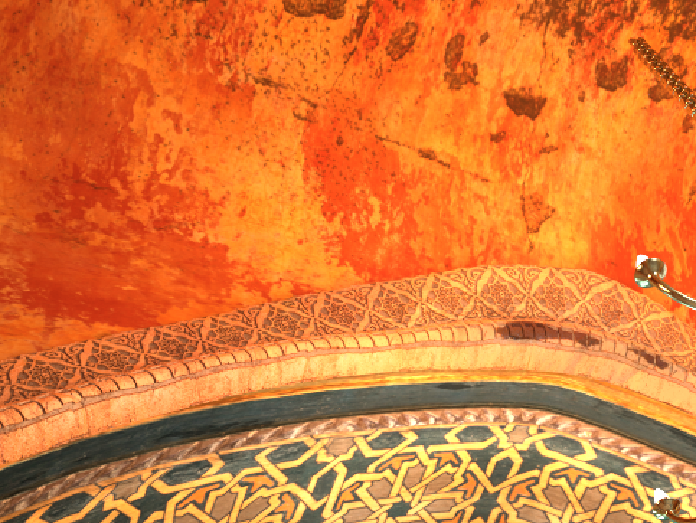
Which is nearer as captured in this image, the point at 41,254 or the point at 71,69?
the point at 41,254

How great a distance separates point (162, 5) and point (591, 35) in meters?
1.43

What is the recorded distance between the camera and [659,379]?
3864 mm

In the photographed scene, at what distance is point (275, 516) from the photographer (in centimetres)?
363

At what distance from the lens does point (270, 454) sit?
3453 mm

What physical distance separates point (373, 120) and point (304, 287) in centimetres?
67

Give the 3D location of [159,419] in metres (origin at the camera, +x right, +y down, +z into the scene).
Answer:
(-0.46, 0.40, 3.09)

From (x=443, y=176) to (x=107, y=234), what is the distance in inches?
44.0

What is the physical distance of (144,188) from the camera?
371 cm

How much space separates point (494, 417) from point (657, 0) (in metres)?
1.55

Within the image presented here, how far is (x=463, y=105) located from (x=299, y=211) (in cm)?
72

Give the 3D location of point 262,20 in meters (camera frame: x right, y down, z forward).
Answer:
(-0.27, -0.75, 4.00)

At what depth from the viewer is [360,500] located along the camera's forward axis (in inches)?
150

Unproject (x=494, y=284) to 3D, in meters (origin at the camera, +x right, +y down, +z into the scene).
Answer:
(0.46, 0.07, 3.84)

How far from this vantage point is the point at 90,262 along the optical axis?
3.51m

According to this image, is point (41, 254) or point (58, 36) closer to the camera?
point (41, 254)

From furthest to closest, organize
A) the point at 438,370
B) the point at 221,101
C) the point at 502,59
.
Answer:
the point at 502,59 → the point at 221,101 → the point at 438,370

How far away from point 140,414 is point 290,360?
0.48 m

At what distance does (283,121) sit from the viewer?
397 centimetres

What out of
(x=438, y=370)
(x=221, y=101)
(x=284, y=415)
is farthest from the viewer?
(x=221, y=101)

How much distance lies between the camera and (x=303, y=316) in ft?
11.6

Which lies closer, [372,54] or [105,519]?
[105,519]

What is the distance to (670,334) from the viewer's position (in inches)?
157
